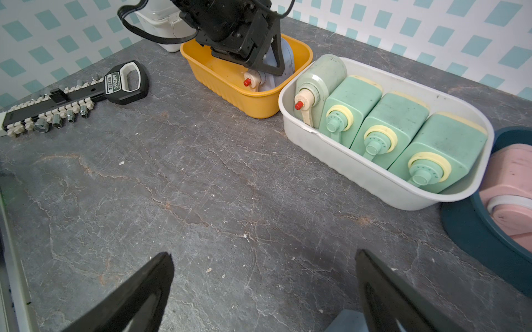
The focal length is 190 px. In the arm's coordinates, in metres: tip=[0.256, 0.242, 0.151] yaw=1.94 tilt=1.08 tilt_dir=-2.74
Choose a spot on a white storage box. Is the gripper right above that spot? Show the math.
White storage box: pixel (388, 187)
Where the gripper would land: (269, 286)
Gap right in the picture: about 0.142 m
Gap up in the picture: about 0.090 m
Picture right, in the arm's axes = (cos(yaw), sin(yaw)) = (cos(1.94), sin(1.94)) = (-0.361, 0.933)
Picture up, in the arm's axes = (-sin(yaw), cos(yaw)) = (-0.933, -0.361)
Move = gap right * picture right + gap up * picture up = 0.142 * (-0.361, 0.933) + 0.090 * (-0.933, -0.361) = (-0.135, 0.100) m
New position = tip + move = (0.256, 0.242) + (-0.135, 0.100) = (0.121, 0.342) m
Length of the move = sqrt((-0.135)^2 + 0.100^2) = 0.168 m
Lined up (within 0.02 m)? 0.168 >= 0.02, so no
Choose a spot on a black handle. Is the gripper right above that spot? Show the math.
Black handle: pixel (120, 93)
Where the gripper would land: (269, 286)
Gap right in the picture: about -0.300 m
Gap up in the picture: about 0.309 m
Picture right, in the arm's axes = (cos(yaw), sin(yaw)) = (cos(1.94), sin(1.94)) = (-0.361, 0.933)
Picture up, in the arm's axes = (-sin(yaw), cos(yaw)) = (-0.933, -0.361)
Move = gap right * picture right + gap up * picture up = -0.300 * (-0.361, 0.933) + 0.309 * (-0.933, -0.361) = (-0.180, -0.391) m
New position = tip + move = (0.256, 0.242) + (-0.180, -0.391) = (0.076, -0.149) m
Length of the move = sqrt((-0.180)^2 + (-0.391)^2) = 0.430 m
Lined up (within 0.02 m)? 0.430 >= 0.02, so no
